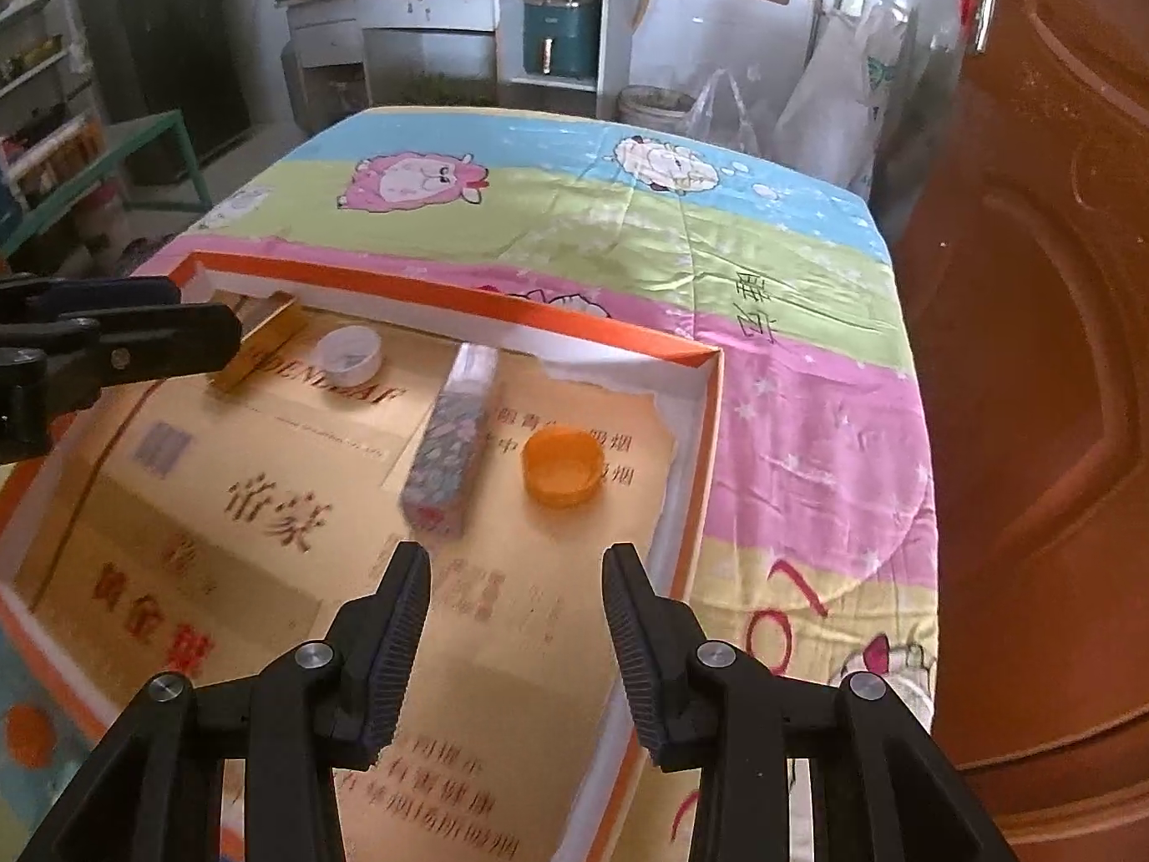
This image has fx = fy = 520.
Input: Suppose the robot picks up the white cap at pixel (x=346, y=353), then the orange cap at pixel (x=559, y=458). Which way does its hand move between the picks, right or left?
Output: Right
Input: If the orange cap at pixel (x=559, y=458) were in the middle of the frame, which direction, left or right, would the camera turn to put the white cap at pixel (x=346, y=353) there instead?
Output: Left
